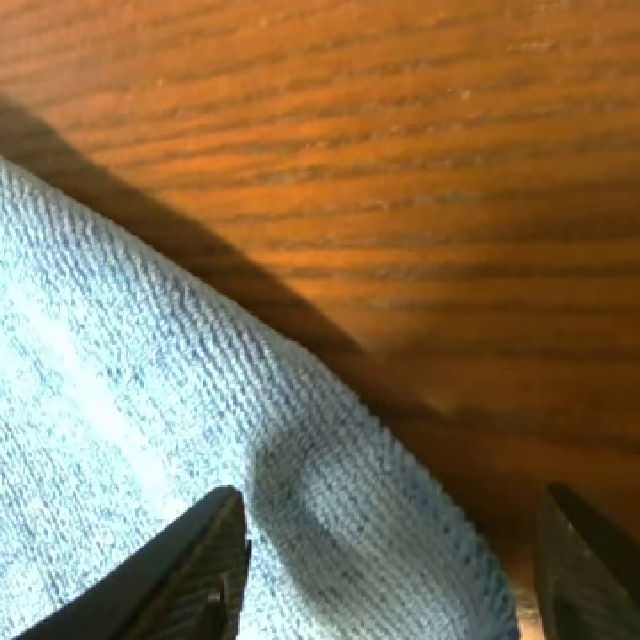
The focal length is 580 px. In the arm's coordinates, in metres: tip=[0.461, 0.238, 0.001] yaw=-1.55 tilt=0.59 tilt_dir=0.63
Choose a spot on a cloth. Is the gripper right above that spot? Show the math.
Cloth: pixel (59, 390)
Where the gripper would land: (391, 522)
Gap right in the image ~ -0.079 m
Gap up in the image ~ 0.020 m
Image right, in the arm's axes = (cos(yaw), sin(yaw)) = (cos(-1.55), sin(-1.55)) = (0.021, -1.000)
Image up, in the arm's axes = (-sin(yaw), cos(yaw)) = (1.000, 0.021)
Move = gap right * image right + gap up * image up = -0.079 * (0.021, -1.000) + 0.020 * (1.000, 0.021) = (0.018, 0.079) m
Target = tip + move = (0.461, 0.238) + (0.018, 0.079) = (0.479, 0.317) m
Length of the move = sqrt(0.018**2 + 0.079**2) = 0.081 m
Lined up (within 0.02 m)? 0.081 >= 0.02, so no
